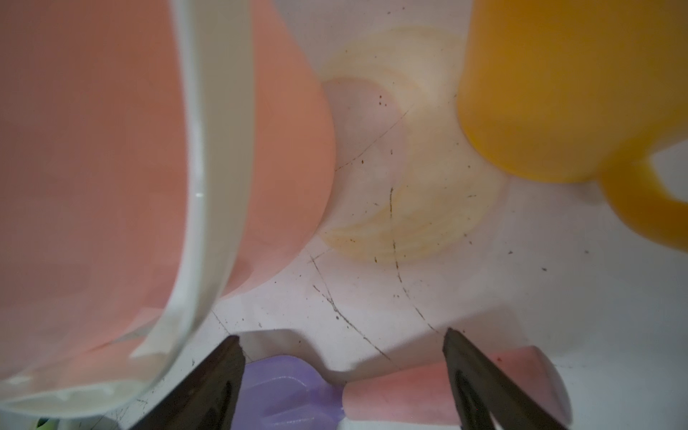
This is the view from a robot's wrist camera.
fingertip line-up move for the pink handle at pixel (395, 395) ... Right: 2.7 centimetres and down: 4.5 centimetres
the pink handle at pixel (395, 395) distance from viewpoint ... 12.2 centimetres
